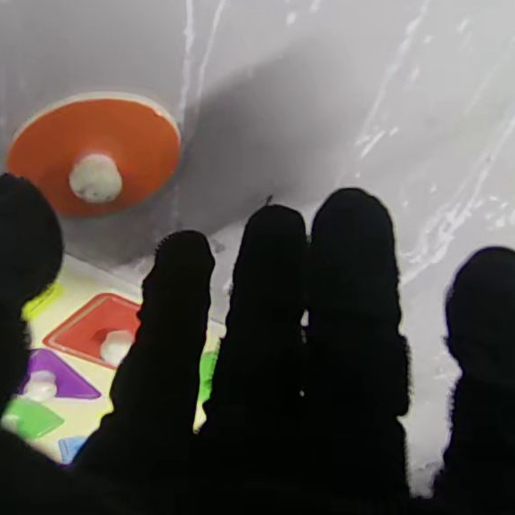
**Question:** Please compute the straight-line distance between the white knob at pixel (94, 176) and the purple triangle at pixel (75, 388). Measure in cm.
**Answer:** 13.9 cm.

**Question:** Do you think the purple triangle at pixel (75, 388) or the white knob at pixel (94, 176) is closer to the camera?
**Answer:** The white knob.

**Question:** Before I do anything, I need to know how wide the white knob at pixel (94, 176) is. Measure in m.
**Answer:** 0.014 m.

